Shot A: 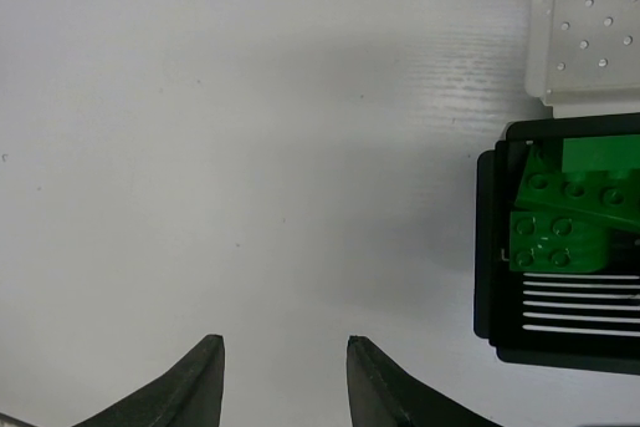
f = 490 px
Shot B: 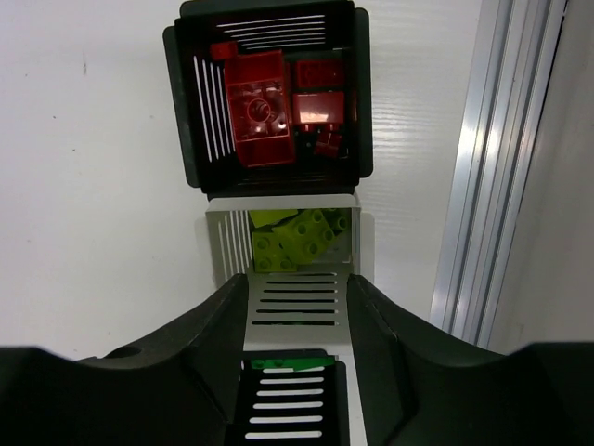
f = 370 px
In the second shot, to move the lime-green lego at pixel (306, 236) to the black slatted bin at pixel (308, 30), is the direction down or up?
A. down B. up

B

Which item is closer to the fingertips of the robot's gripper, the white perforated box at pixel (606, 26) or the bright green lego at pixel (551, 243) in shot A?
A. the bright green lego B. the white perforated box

A

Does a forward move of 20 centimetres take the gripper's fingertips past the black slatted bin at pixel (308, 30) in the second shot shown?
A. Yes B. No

A

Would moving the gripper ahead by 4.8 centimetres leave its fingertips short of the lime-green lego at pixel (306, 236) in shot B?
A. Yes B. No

A

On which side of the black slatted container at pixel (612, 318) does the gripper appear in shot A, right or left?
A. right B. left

B

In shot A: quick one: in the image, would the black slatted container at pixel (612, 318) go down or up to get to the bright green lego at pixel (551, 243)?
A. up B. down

A

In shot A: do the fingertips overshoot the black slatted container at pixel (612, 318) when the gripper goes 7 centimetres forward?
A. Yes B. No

A

